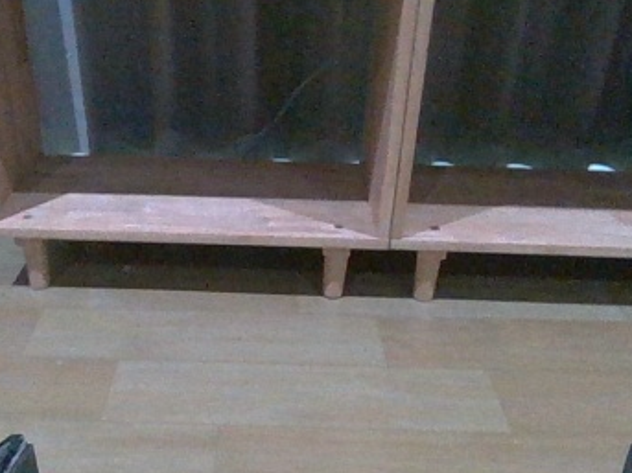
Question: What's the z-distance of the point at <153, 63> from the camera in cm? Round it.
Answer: roughly 133 cm

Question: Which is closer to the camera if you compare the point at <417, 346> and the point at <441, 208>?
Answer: the point at <417, 346>

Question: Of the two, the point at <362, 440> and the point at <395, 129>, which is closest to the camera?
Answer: the point at <362, 440>

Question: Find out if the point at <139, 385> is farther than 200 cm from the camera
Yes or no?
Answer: no

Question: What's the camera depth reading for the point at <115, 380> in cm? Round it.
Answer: roughly 92 cm

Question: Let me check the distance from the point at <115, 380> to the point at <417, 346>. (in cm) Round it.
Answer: roughly 41 cm

